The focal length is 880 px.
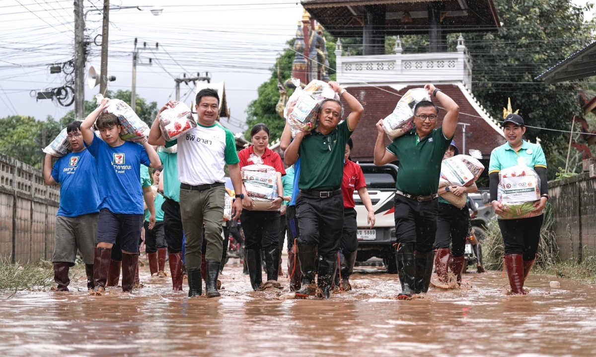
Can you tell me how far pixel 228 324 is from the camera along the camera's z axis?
5.55 meters

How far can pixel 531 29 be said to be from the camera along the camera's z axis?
42.4 m

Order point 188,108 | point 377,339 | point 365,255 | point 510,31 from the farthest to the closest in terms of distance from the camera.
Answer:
1. point 510,31
2. point 365,255
3. point 188,108
4. point 377,339

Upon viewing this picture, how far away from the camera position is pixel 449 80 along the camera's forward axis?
3381 cm

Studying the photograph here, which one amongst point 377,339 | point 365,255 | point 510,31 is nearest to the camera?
point 377,339

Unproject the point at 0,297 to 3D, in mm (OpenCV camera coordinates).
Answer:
(-2704, 1086, 8016)

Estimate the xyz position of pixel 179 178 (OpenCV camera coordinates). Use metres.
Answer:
(-1.10, 0.00, 8.18)

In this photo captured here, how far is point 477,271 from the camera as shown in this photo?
14898 mm

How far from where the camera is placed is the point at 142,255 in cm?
2406

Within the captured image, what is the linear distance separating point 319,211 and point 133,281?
2.34 metres

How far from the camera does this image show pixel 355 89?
3491 centimetres

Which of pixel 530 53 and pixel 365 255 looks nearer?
pixel 365 255

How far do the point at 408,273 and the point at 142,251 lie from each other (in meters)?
17.9

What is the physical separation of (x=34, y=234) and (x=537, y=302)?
10.4 metres

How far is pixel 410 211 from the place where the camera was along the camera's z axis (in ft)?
26.0

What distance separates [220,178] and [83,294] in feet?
6.02

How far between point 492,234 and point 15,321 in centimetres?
1116

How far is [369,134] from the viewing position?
3484 centimetres

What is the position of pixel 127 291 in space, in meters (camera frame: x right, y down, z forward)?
(-1.70, 1.13, 8.80)

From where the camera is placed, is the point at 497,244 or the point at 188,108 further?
the point at 497,244

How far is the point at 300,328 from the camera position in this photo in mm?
5305

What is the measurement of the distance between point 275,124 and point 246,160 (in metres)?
54.4
